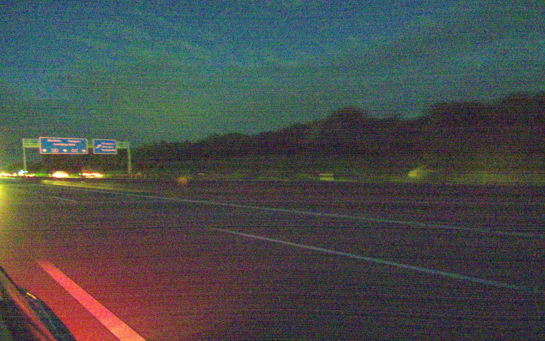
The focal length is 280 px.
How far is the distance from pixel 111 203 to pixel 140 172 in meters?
66.8

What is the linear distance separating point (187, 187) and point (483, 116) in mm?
32145

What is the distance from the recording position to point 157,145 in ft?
258

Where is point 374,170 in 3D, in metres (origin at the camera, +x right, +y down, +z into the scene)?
(11.79, 0.15, 31.49)

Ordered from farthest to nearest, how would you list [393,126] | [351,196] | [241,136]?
[241,136], [393,126], [351,196]

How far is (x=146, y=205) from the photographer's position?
42.7 ft

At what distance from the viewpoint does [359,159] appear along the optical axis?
1366 inches

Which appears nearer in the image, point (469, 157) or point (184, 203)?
point (184, 203)

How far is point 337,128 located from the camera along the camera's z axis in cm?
4083

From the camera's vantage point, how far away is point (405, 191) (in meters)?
9.24

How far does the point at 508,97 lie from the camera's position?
88.9 ft

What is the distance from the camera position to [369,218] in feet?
27.0

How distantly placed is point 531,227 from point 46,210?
54.4 feet

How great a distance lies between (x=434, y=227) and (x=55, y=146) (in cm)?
7796

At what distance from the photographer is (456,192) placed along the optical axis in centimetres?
829

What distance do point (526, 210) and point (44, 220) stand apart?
1418 centimetres

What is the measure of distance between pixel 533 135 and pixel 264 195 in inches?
1049

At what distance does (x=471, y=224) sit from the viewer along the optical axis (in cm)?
716

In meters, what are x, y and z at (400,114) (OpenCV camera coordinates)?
(16.53, -6.68, 35.29)

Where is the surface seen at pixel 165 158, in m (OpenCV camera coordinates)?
(-27.87, -2.95, 76.55)

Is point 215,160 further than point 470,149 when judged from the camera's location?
Yes

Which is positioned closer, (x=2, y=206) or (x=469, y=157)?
(x=2, y=206)

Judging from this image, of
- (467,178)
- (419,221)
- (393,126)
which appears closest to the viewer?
(419,221)
